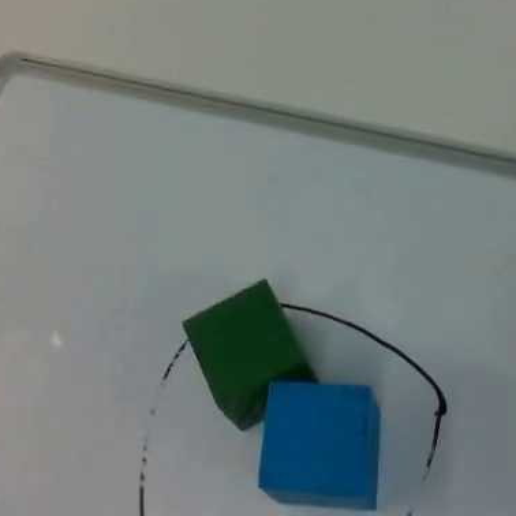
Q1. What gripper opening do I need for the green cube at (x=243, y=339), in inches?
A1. 1.9 in

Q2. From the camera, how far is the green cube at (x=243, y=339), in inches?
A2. 16.4 in

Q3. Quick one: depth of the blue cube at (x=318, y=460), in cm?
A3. 38.3 cm

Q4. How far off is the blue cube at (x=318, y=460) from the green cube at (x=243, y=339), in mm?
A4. 71 mm

